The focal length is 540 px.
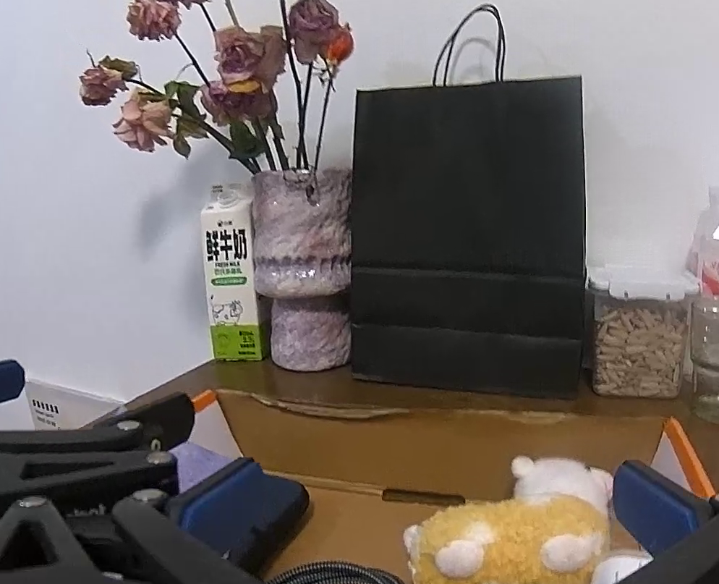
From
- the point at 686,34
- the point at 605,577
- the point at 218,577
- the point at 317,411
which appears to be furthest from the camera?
the point at 686,34

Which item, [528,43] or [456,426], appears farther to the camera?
[528,43]

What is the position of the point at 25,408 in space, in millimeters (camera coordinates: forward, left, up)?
(1211, 903, -281)

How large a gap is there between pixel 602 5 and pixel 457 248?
1.161ft

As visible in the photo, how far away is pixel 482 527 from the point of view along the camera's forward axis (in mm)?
239

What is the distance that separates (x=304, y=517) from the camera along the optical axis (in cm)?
34.5

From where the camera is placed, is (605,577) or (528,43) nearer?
(605,577)

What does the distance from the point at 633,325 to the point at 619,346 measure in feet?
0.088

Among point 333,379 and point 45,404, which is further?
point 45,404

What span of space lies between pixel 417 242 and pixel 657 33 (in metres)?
0.387

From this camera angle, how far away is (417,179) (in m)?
0.565

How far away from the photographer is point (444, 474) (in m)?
0.352

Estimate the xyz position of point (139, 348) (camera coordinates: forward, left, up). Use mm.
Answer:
(957, 418, -98)

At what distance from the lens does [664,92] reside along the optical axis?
525mm

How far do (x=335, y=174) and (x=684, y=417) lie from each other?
0.464 metres

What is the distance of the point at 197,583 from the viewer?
0.063 m

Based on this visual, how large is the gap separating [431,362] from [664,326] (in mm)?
253

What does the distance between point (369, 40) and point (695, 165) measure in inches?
17.40

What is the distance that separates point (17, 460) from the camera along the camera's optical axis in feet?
0.376

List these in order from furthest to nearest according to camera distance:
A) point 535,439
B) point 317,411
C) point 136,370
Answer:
point 136,370 → point 317,411 → point 535,439

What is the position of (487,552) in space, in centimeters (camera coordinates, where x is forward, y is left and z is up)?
(22.8, -5.8, -12.3)

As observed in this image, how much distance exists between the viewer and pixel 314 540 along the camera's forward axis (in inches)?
12.54

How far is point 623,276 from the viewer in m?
0.519
